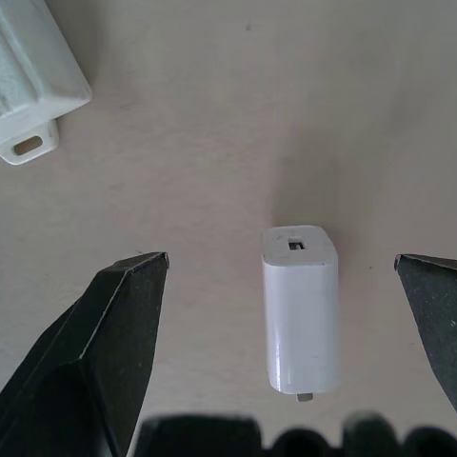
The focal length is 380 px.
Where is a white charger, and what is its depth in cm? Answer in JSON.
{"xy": [300, 254], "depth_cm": 11.8}
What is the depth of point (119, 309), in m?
0.070
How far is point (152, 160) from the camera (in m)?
0.132
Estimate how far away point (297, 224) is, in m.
0.143
